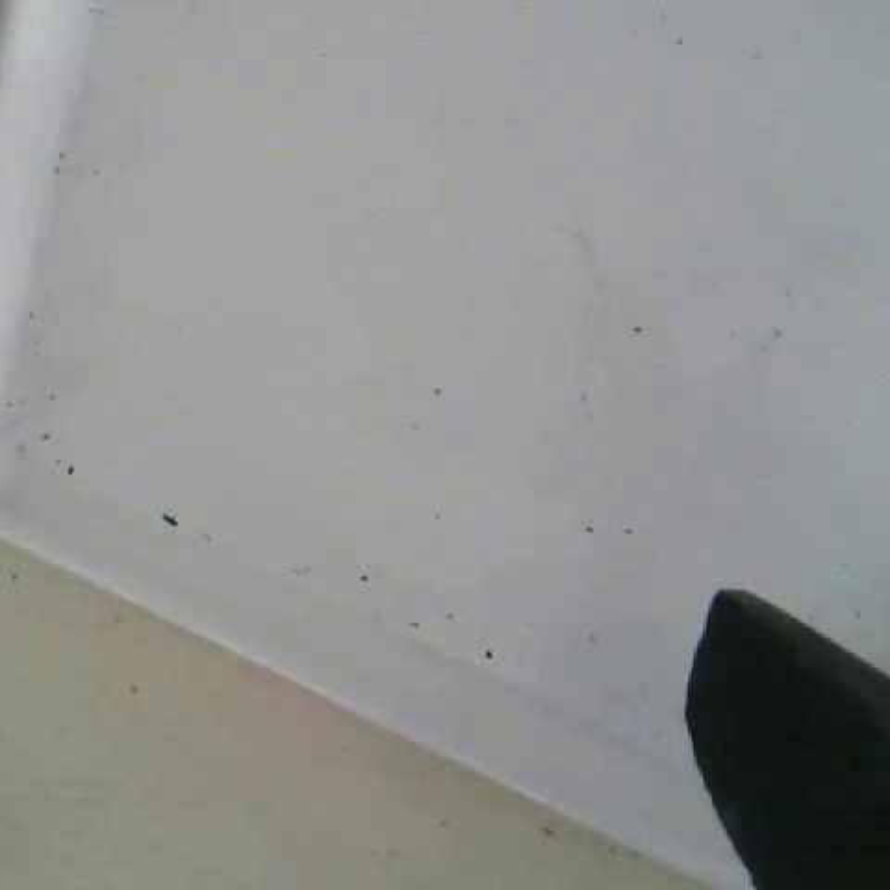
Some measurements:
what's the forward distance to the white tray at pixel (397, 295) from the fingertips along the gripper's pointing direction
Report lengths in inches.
4.1 in

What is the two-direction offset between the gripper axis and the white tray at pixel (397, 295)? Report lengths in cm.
1.9 cm to the right / 2.3 cm up

